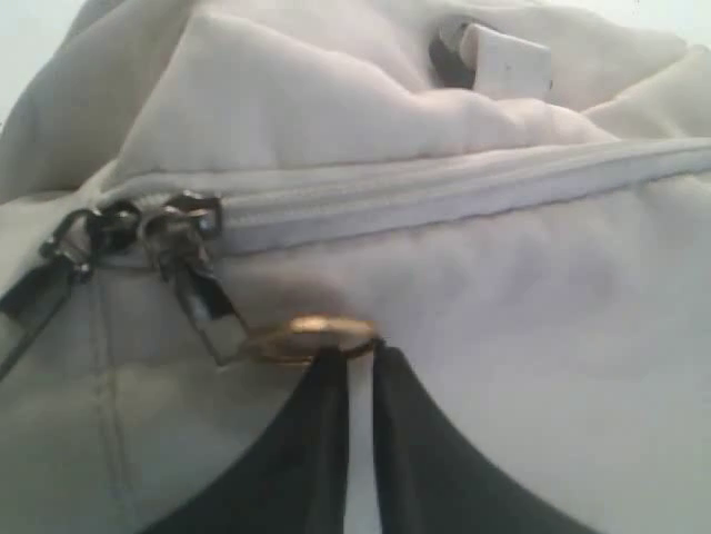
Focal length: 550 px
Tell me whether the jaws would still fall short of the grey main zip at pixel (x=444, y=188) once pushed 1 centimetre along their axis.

Yes.

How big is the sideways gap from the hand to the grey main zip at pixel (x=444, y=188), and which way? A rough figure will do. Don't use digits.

Right: two centimetres.

